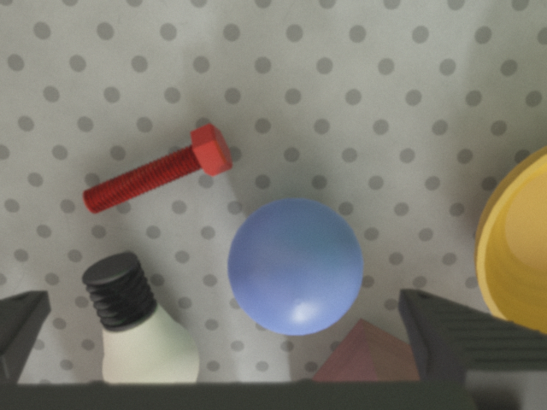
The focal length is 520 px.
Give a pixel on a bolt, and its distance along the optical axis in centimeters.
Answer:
(163, 170), 21.9 centimeters

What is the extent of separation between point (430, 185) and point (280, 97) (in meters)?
0.079

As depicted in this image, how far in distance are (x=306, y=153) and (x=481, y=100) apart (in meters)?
0.078

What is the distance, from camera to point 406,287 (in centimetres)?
25.7

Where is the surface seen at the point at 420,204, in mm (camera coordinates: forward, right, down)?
(241, 68, 0)

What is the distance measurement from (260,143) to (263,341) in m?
0.104

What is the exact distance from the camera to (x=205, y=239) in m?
0.247

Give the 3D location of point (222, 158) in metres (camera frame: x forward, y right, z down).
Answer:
(0.213, -0.021, -0.019)

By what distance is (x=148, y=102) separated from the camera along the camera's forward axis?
0.223 m

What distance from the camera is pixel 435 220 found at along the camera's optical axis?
24.4 cm

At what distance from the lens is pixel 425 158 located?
233 millimetres

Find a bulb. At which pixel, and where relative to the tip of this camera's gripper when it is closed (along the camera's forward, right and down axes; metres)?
(138, 326), offset (0.089, -0.046, 0.028)

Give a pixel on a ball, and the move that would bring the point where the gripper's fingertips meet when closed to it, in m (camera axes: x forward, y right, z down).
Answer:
(295, 266), offset (0.056, 0.021, -0.002)

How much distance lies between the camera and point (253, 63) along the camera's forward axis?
21.7 centimetres

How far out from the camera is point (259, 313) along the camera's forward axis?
0.203 m

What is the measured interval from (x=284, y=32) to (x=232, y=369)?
17.0 centimetres

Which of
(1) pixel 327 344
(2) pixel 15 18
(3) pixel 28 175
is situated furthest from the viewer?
(1) pixel 327 344

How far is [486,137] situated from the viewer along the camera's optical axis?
0.752 ft

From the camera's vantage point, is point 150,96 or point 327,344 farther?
point 327,344

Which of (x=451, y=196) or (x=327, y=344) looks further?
(x=327, y=344)
